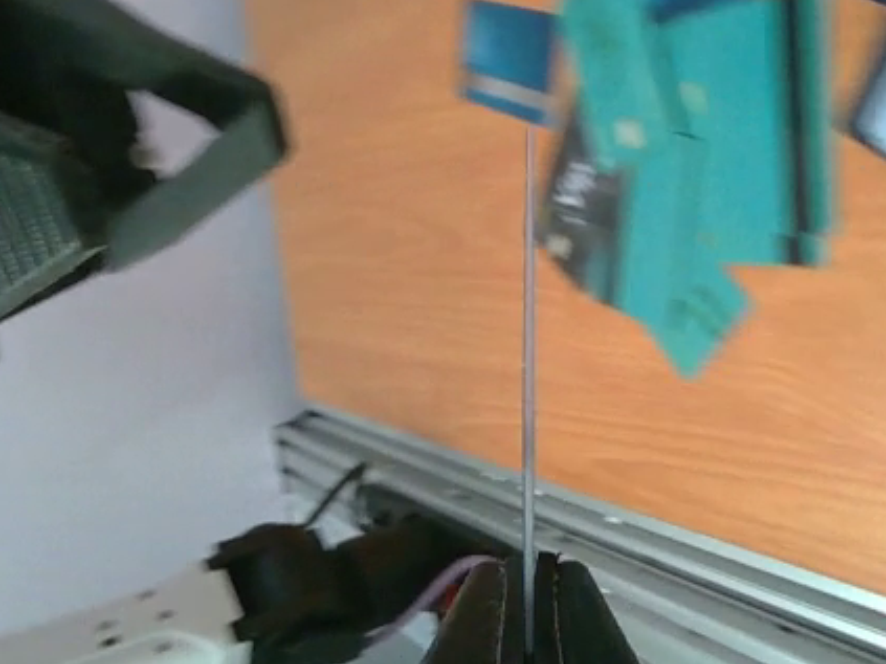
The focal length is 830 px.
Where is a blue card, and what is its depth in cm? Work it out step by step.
Location: (510, 38)
Edges: (505, 112), (510, 7)
Size in the image = √((510 − 505)² + (112 − 7)²) = 105 px
Physical size ≈ 5.2 cm
Distance from the camera = focal length × physical size / size in the image = 830 × 5.2 / 105 = 41.1 cm
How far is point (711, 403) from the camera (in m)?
0.350
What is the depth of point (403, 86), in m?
0.513
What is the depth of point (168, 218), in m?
0.182
